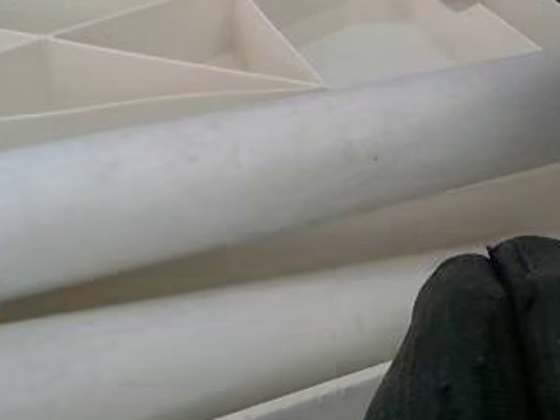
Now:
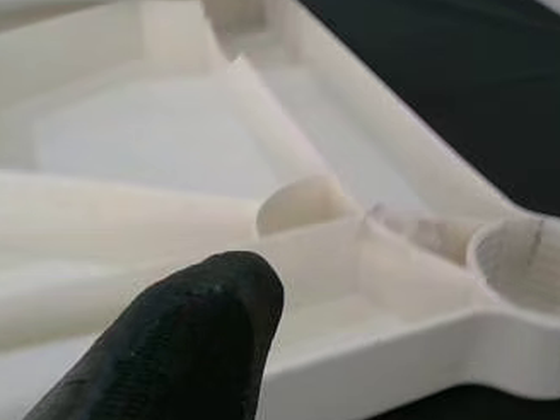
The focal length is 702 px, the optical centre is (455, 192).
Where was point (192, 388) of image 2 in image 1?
on the gripper
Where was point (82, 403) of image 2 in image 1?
on the gripper
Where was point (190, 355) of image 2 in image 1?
on the gripper
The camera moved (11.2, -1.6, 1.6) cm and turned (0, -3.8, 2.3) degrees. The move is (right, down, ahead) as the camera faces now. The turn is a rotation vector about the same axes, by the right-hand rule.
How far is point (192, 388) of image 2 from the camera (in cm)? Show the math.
Same point in image 1: it moves with the camera, so can't triangulate
Depth ≈ 7.2 cm
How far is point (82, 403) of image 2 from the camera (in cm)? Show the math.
Same point in image 1: it moves with the camera, so can't triangulate
Depth ≈ 6.4 cm
